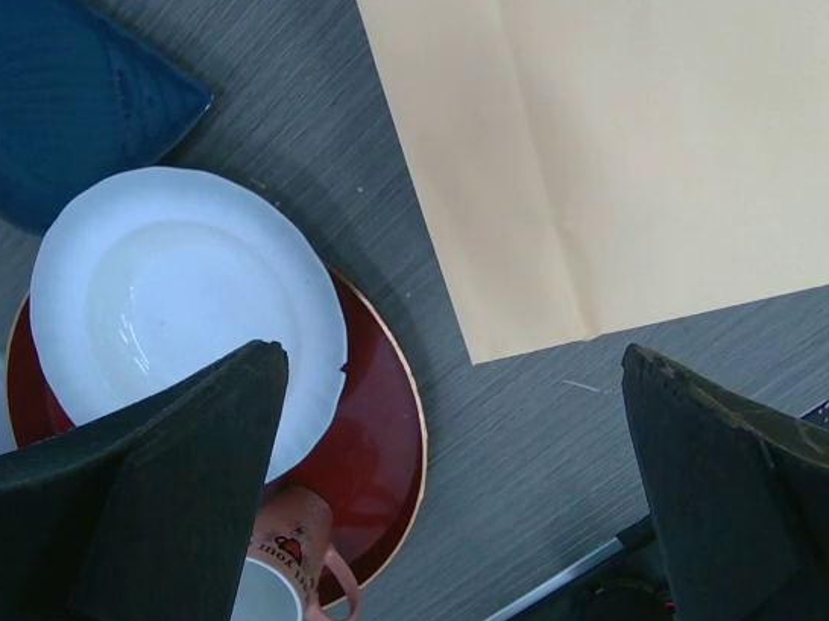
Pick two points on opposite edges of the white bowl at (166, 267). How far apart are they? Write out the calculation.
Physical span ≈ 20.3 cm
Edges: (35, 267), (346, 358)
Apparent span = √((346 − 35)² + (358 − 267)²) = 324 px
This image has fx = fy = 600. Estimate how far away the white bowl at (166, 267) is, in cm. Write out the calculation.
Depth = focal length × physical span ÷ apparent span = 600 × 20.3 ÷ 324 = 37.6 cm
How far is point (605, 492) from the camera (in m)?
0.40
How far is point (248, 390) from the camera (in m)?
0.12
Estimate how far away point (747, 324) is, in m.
0.36
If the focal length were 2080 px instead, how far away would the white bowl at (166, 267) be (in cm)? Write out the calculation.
Depth = focal length × physical span ÷ apparent span = 2080 × 20.3 ÷ 324 = 130.3 cm
